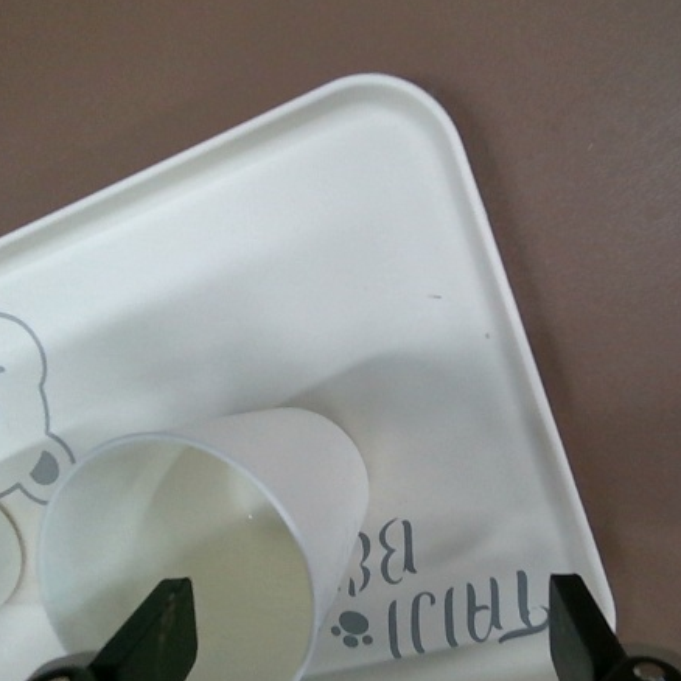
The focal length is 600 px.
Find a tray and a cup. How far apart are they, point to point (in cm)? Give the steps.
Tray: pixel (305, 261), depth ≈ 21.4 cm
Cup: pixel (246, 504), depth ≈ 22.7 cm
Offset in the image plane ≈ 9.2 cm
Depth offset = 22.7 − 21.4 = 1.3 cm
Distance = √(offset in the image plane² + depth offset²) = √(9.2² + 1.3²) = 9.3 cm
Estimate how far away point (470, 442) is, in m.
0.21
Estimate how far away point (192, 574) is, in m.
0.20
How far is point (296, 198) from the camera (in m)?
0.21
